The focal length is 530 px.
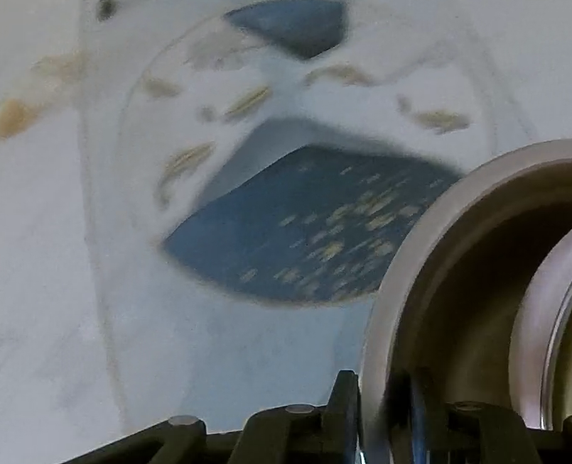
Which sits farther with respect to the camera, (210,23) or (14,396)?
(210,23)

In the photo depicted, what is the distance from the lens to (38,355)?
28.3 cm

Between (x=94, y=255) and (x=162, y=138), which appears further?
(x=162, y=138)

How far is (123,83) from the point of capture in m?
0.363

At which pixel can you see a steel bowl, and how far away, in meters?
(448, 271), 0.143 meters

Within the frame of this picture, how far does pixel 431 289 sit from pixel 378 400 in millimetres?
34

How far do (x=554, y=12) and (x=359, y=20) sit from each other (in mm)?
174

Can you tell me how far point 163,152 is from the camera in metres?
0.335

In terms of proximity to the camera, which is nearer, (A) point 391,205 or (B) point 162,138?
(A) point 391,205

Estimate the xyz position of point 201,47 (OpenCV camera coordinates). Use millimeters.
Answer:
(-66, -134, 373)

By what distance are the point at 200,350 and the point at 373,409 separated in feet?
0.550

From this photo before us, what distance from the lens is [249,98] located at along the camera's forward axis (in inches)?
13.80

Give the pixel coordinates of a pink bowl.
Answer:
[540,307]

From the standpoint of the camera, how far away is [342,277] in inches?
11.59

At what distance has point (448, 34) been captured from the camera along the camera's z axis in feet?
1.222

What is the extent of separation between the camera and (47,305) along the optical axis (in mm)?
295

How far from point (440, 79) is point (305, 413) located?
1.000 feet

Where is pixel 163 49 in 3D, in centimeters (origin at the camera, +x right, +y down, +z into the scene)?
(-9.5, -13.5, 37.5)

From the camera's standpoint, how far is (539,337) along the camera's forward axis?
11.2 cm
